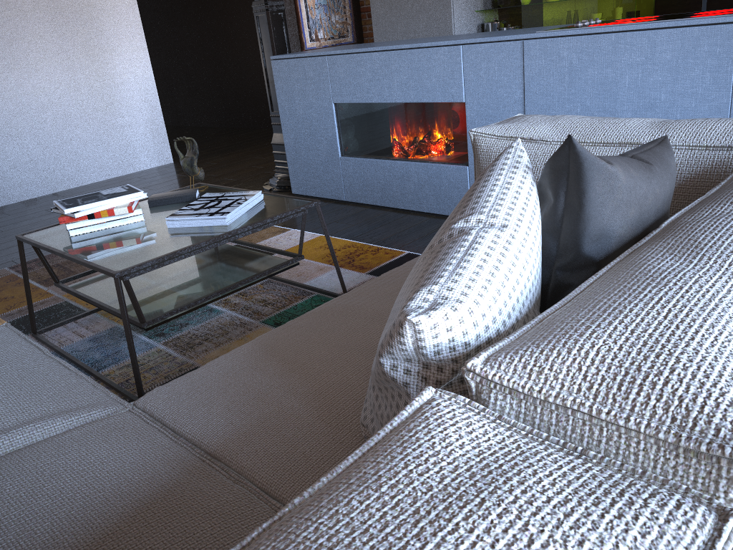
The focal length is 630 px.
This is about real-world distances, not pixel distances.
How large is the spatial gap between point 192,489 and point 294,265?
1398 mm

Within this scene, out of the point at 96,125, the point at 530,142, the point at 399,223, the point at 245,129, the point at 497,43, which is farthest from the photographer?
the point at 245,129

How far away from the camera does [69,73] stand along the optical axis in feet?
16.2

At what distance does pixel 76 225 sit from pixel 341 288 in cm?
97

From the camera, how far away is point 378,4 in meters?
5.91

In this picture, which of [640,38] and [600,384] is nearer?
[600,384]

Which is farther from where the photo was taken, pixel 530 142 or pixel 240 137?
pixel 240 137

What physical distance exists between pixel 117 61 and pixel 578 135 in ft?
15.2

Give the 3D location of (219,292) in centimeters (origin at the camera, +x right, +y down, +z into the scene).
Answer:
(-47, 4, 202)

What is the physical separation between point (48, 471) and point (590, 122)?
142 centimetres

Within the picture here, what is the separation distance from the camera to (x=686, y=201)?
1.37 meters

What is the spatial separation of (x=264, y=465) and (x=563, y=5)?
511 cm

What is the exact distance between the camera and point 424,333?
0.62 metres

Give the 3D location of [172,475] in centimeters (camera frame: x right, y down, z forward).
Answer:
(-28, 29, 93)

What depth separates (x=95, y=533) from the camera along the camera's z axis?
792 mm

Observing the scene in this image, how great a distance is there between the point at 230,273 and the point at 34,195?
3.45 m

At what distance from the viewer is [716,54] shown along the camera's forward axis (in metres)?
2.15

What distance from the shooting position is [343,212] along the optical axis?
11.6 feet

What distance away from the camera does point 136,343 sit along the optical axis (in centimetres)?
223

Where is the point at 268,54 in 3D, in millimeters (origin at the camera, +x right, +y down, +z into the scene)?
(-620, -1414, 4002)

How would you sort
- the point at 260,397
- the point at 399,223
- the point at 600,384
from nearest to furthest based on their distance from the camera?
the point at 600,384 < the point at 260,397 < the point at 399,223

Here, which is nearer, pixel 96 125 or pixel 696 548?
pixel 696 548

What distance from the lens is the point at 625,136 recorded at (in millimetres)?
1510
